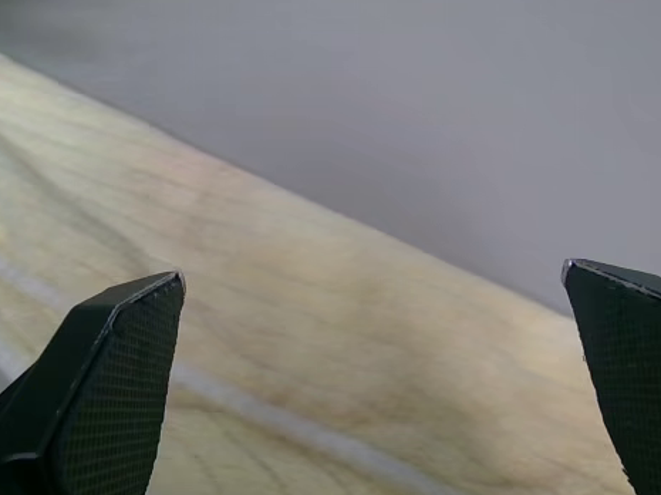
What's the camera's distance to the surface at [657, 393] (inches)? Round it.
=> 3 inches
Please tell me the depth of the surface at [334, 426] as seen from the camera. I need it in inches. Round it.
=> 7 inches
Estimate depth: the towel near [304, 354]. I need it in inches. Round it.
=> 8 inches
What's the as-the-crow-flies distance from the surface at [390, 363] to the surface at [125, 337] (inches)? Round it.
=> 5 inches
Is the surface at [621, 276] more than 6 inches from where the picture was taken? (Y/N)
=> N
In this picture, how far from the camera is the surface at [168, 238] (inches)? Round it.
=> 9 inches
